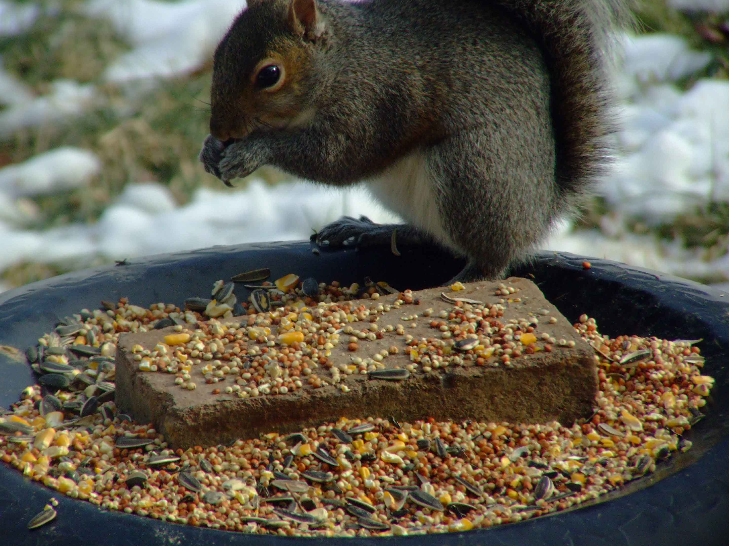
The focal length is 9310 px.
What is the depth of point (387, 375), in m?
3.700
